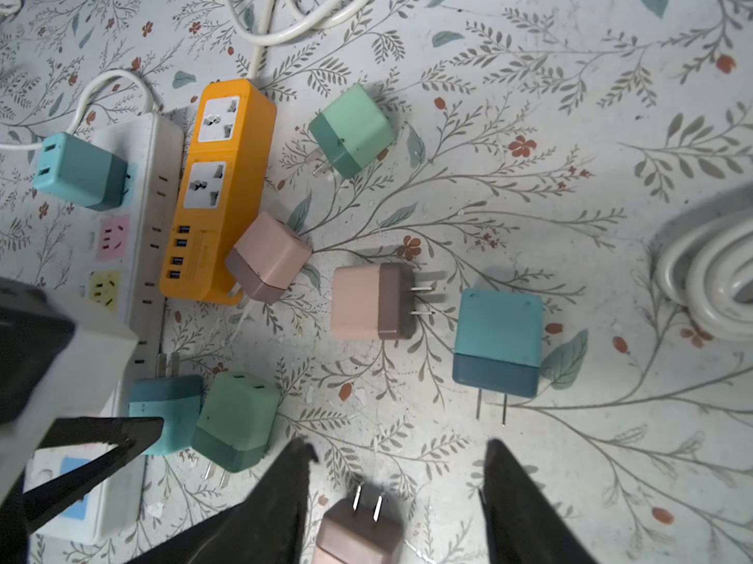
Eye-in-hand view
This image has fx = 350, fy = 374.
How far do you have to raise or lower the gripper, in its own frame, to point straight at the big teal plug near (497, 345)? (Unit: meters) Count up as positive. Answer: -0.023
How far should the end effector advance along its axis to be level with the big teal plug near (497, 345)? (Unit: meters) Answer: 0.075
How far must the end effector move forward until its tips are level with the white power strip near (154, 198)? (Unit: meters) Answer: 0.213
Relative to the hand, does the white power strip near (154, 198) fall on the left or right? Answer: left
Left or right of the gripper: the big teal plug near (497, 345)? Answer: right
